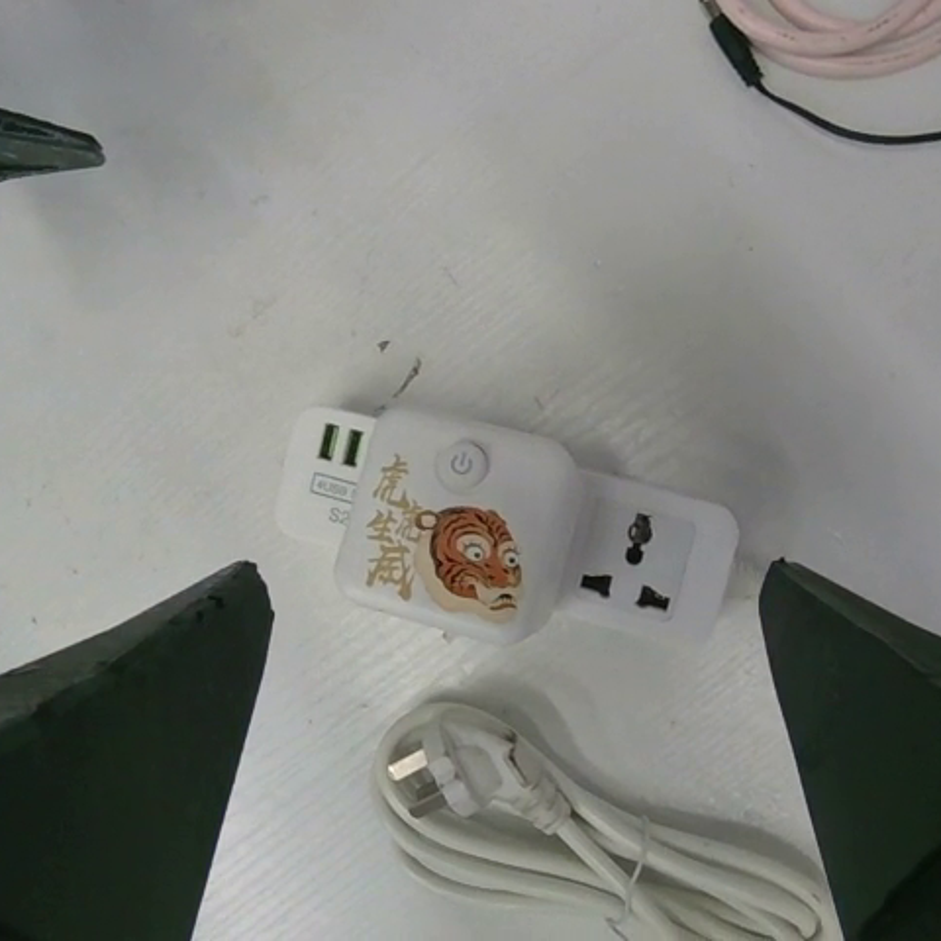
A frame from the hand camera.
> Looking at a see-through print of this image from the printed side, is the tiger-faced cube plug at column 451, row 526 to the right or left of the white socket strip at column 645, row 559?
Left
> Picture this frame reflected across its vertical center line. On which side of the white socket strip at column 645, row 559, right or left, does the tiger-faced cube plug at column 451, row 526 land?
Right
